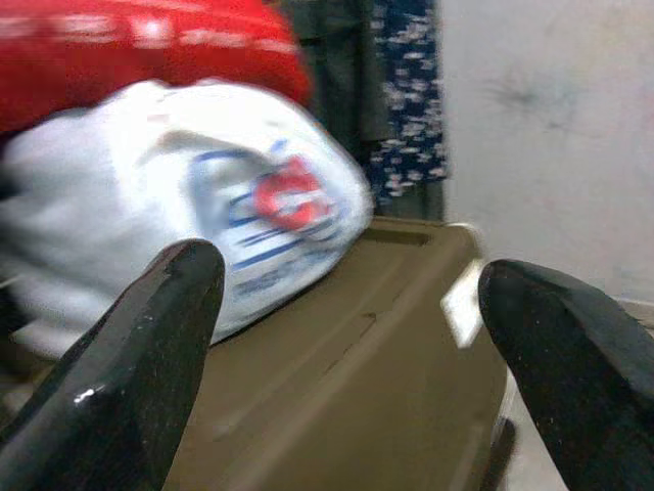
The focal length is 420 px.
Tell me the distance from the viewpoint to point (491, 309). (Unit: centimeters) 10cm
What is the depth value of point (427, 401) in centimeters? 34cm
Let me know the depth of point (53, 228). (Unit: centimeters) 30cm
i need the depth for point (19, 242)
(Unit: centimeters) 32cm
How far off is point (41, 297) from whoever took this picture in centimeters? 31cm
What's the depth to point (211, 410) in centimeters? 27cm
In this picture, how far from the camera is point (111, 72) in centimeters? 36cm
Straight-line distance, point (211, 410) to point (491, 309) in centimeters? 23cm
